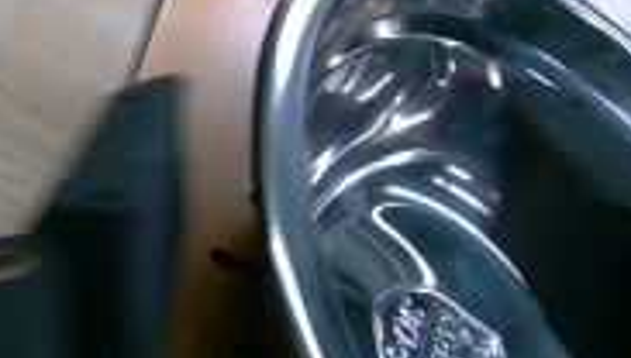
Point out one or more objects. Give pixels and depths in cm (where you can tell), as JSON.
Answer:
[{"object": "bowl", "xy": [443, 253]}, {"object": "mat", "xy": [212, 60], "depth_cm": 16.2}]

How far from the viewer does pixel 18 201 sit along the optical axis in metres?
0.125

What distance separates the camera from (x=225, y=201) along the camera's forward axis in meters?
0.138

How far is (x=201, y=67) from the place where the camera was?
0.522 ft

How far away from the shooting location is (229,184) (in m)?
0.142

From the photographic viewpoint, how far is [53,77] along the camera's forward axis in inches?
5.54

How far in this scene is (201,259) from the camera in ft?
0.442
